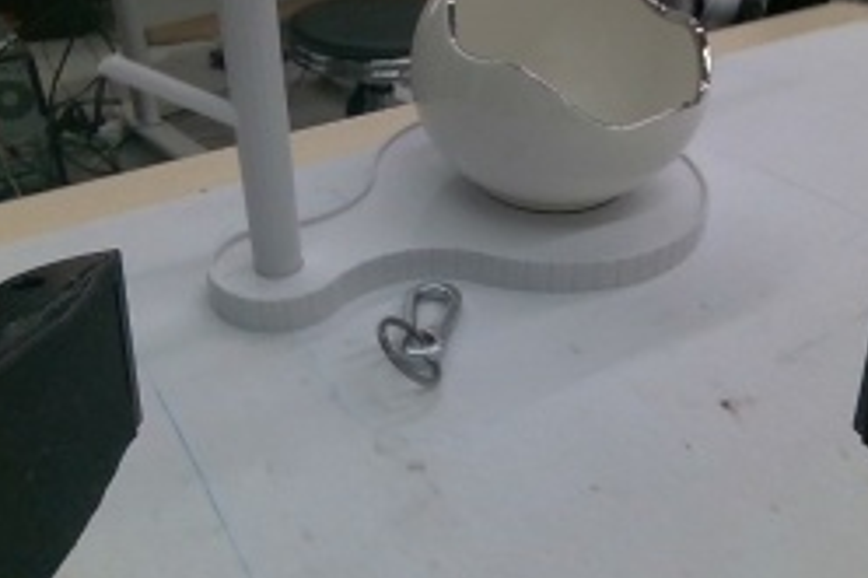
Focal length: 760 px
Does the small silver carabiner measure less than 4.1 cm from side to side? True or false?

true

Along the viewing direction, how far away is the small silver carabiner? I need it in cm.

29.6 cm

